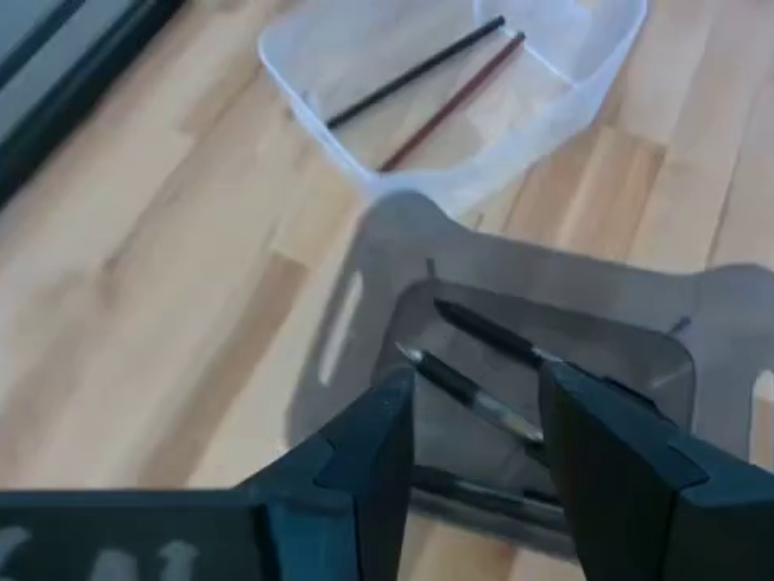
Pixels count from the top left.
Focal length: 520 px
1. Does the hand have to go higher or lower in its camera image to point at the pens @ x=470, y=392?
down
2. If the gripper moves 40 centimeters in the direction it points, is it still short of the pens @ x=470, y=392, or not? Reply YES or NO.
NO
